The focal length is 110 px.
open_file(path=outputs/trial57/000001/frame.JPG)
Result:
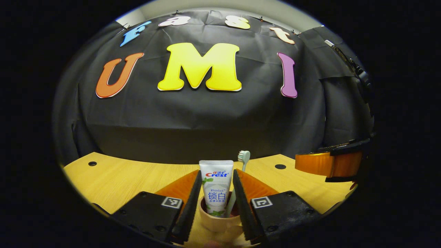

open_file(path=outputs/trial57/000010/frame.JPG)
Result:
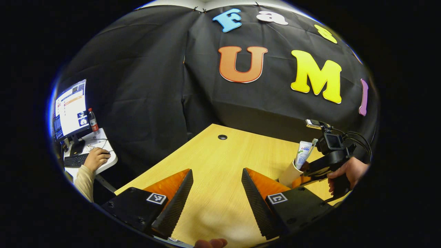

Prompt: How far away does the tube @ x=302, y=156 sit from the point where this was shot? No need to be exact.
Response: about 227 millimeters

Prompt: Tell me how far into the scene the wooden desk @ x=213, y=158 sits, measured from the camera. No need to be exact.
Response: about 415 millimeters

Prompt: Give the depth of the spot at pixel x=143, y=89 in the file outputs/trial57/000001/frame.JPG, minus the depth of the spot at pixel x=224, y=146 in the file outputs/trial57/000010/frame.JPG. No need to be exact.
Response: -164 millimeters

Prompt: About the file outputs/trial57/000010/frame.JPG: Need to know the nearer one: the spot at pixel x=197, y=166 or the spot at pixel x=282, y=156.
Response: the spot at pixel x=197, y=166

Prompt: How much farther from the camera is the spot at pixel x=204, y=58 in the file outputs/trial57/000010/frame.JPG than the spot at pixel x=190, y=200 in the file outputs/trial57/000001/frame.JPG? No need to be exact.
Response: 510 millimeters

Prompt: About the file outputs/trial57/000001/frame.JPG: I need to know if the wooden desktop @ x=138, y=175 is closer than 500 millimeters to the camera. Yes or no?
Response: yes

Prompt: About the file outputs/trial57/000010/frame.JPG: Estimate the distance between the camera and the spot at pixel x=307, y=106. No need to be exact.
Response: about 445 millimeters

